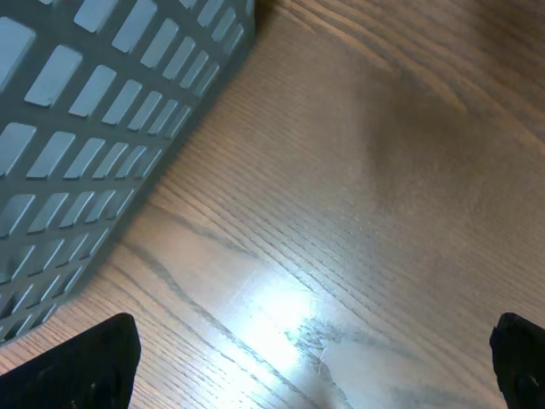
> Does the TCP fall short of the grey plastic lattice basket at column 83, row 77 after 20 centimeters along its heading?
no
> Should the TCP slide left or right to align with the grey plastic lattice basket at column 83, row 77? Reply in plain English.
Pretty sure it's left.
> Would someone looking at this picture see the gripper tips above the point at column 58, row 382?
Yes.
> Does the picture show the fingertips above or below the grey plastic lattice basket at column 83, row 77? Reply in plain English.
In the picture, the fingertips are below the grey plastic lattice basket at column 83, row 77.
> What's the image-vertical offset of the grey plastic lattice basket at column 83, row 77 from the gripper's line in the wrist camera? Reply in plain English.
Looks like 5.2 centimeters up.
